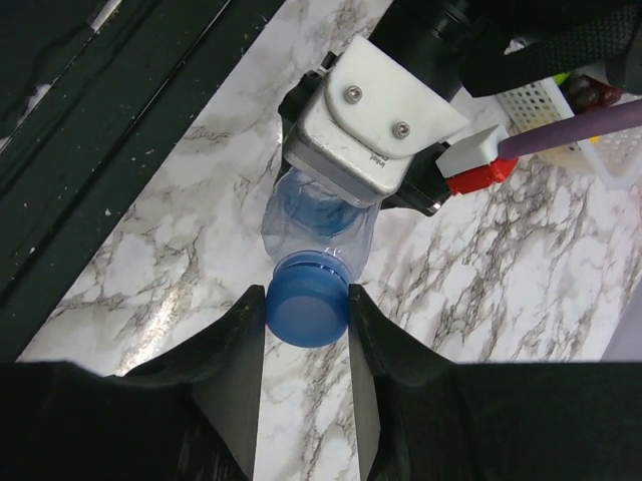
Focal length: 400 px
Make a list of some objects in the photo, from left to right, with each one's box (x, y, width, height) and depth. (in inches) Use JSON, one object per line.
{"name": "white plastic basket", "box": [498, 78, 144, 110], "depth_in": 18.6}
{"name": "dark red fruit", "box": [564, 75, 27, 21], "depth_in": 17.1}
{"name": "dark red fruit", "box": [575, 88, 25, 20], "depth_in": 16.6}
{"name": "dark red fruit", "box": [600, 88, 22, 18], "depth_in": 16.8}

